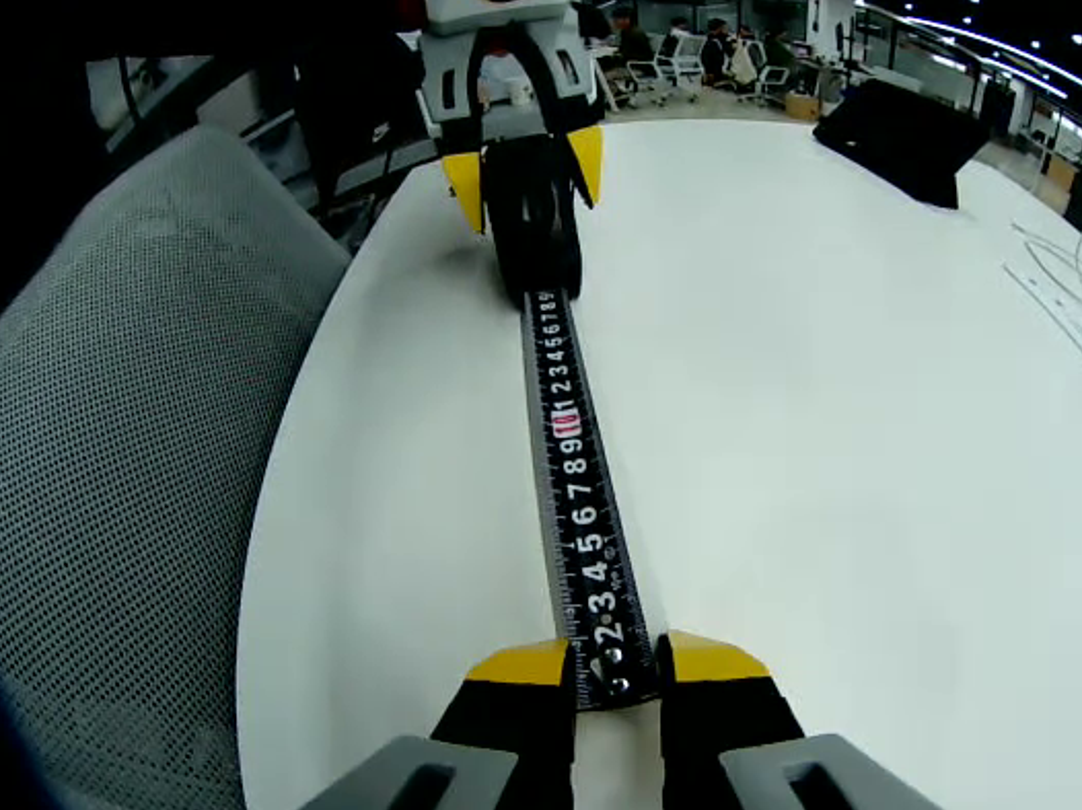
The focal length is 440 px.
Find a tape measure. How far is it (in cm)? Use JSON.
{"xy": [591, 572], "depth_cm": 13.2}
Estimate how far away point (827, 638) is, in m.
0.120
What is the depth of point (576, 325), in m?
0.222
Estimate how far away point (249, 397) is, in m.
0.208
